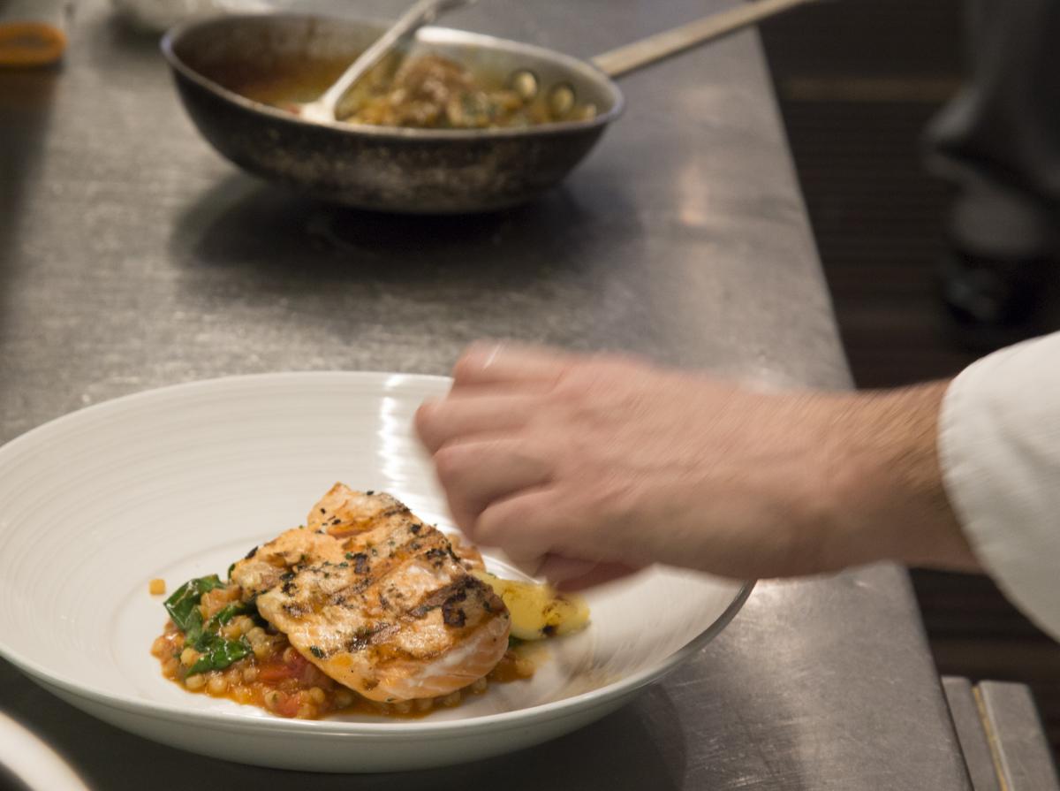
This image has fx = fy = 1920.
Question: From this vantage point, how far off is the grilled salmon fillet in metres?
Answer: About 0.708 metres.

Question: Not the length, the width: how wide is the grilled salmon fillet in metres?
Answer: About 0.066 metres.

